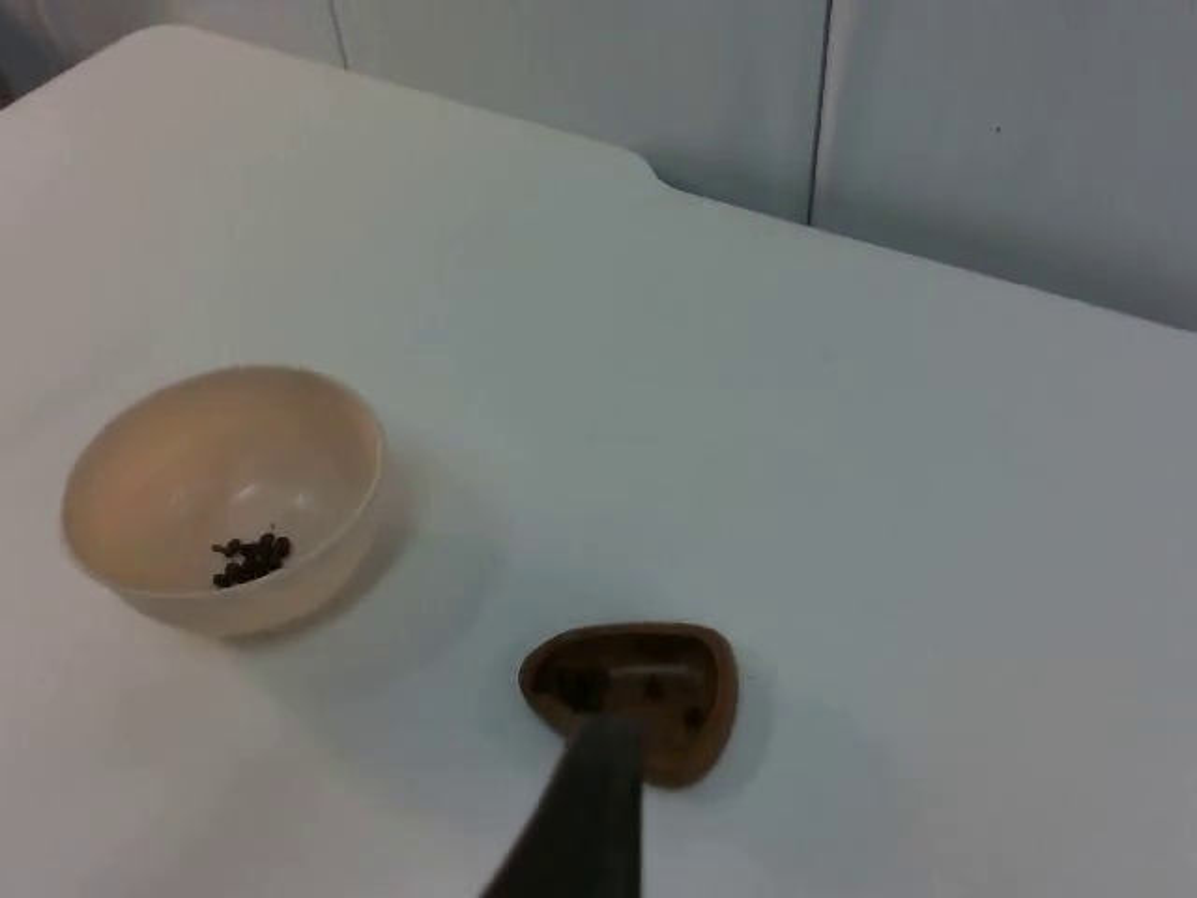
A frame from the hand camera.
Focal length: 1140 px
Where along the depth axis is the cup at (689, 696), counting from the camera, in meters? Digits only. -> 0.498
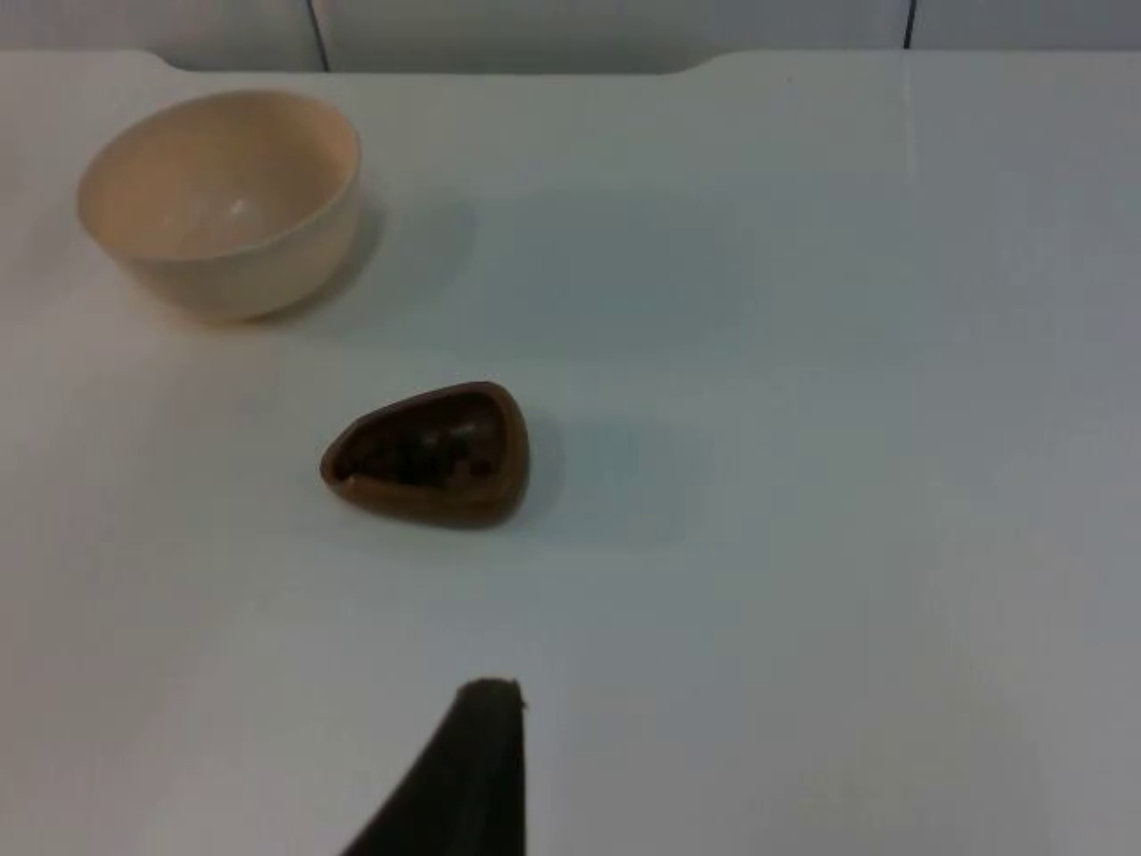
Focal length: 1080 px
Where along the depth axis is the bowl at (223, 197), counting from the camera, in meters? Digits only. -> 0.626
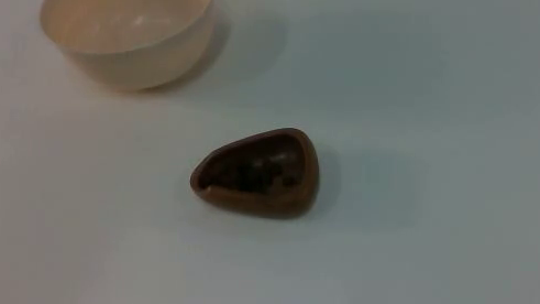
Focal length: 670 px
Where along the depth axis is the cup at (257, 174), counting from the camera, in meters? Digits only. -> 0.498
